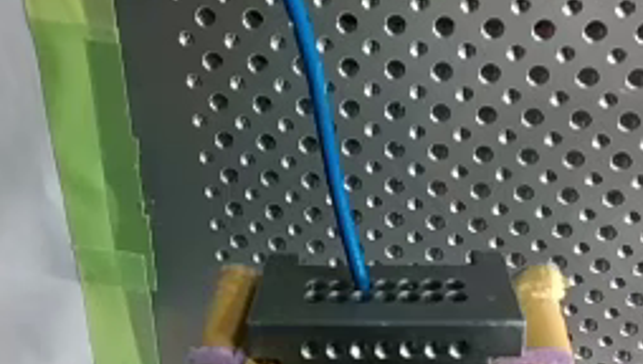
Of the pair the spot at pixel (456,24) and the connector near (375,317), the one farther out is the spot at pixel (456,24).
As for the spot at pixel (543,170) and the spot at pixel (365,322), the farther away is the spot at pixel (543,170).
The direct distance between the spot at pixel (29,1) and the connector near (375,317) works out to 28 cm.
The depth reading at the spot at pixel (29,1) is 34 cm.
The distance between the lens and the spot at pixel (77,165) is 38 cm.
